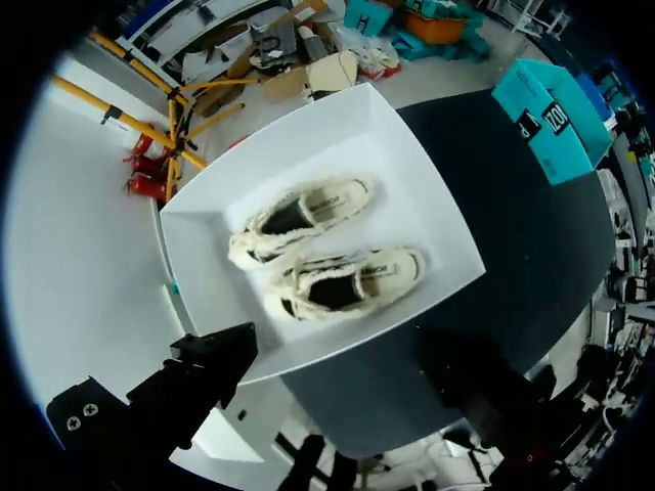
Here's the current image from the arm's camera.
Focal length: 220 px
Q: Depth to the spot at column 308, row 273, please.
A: 11.9 in
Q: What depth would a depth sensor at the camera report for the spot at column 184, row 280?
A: 10.6 in
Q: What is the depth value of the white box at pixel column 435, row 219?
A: 11.4 in
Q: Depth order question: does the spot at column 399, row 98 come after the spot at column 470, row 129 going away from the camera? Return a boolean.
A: True
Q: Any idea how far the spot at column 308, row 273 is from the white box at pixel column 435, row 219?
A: 7.9 in
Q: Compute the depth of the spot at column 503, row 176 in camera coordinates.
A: 13.0 in
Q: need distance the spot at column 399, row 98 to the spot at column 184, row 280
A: 59.8 in
